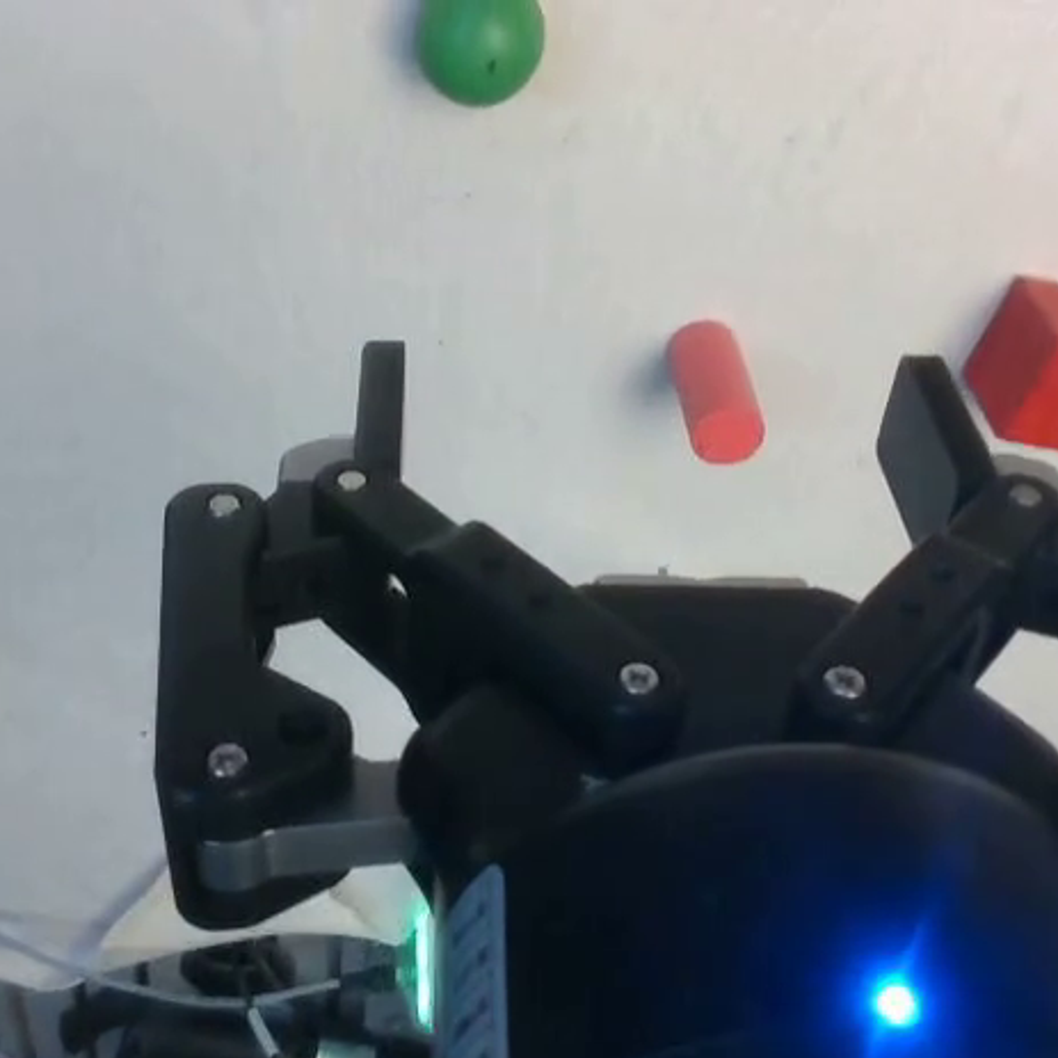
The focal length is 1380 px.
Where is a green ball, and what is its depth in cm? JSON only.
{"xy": [478, 44], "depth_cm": 45.3}
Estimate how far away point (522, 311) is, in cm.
56.9
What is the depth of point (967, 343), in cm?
58.6
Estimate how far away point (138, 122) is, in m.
0.512
